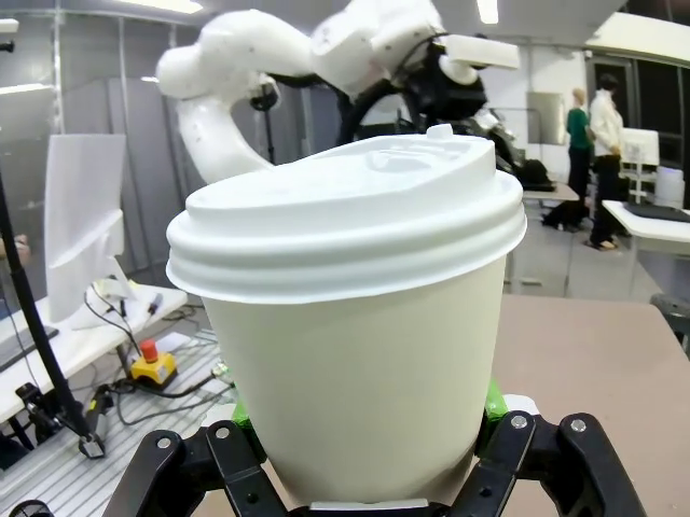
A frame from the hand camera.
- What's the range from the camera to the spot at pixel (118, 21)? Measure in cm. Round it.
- 248 centimeters
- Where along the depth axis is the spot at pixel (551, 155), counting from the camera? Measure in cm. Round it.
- 498 centimeters
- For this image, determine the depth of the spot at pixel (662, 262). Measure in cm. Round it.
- 291 centimeters
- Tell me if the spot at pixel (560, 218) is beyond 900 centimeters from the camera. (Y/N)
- N
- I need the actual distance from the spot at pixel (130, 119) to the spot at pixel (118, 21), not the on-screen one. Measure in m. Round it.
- 0.93 meters
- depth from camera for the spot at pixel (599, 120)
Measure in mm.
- 3065 millimeters
